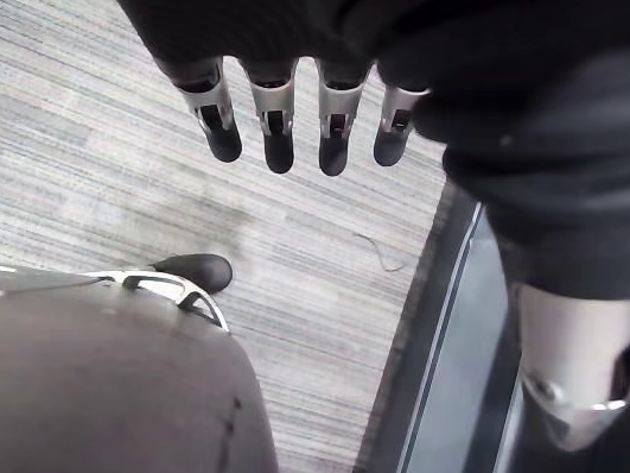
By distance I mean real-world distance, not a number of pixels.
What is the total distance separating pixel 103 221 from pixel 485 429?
2.130ft

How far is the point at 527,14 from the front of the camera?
57 mm

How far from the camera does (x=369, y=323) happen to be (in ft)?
2.064

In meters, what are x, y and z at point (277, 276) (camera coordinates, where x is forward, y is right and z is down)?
(0.601, -0.063, 0.067)

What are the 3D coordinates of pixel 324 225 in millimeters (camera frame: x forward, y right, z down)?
(627, 17, -19)

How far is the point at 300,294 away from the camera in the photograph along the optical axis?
60.7 centimetres

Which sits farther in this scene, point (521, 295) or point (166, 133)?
point (166, 133)

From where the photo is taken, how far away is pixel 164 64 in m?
0.121

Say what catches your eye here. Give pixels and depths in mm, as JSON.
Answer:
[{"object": "striped carpet floor", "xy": [71, 158], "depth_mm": 546}]

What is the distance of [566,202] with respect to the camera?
2.82 inches

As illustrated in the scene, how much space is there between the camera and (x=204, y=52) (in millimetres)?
110

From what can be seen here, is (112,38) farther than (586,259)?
Yes

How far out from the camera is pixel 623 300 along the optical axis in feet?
0.263

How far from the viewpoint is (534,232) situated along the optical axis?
8.0 cm

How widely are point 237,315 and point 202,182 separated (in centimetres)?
22.2

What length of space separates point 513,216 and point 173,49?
100mm

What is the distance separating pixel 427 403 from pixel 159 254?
0.458m

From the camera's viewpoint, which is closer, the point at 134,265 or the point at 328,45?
the point at 328,45
